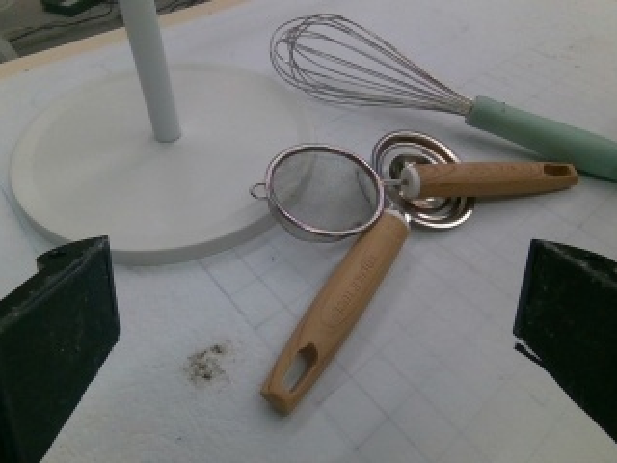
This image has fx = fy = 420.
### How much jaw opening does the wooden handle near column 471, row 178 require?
2.0 cm

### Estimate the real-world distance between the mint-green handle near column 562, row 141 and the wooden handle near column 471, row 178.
9.0 cm

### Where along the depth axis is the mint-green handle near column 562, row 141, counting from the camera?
28.2 cm

